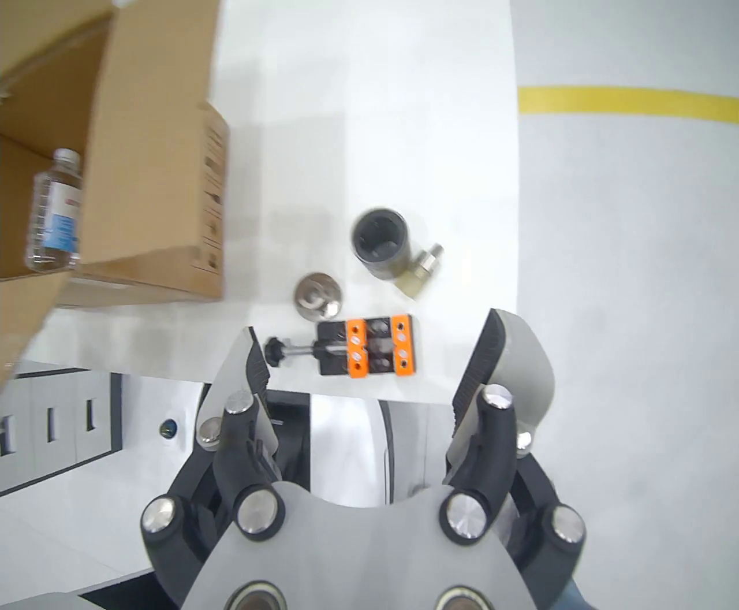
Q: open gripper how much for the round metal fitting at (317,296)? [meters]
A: 0.06 meters
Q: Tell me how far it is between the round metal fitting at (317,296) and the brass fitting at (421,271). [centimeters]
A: 12 centimeters
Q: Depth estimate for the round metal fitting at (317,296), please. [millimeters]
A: 309 millimeters
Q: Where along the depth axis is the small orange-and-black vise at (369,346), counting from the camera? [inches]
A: 11 inches
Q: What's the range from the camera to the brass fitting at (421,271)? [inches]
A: 11 inches
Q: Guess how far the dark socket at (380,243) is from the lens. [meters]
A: 0.28 meters
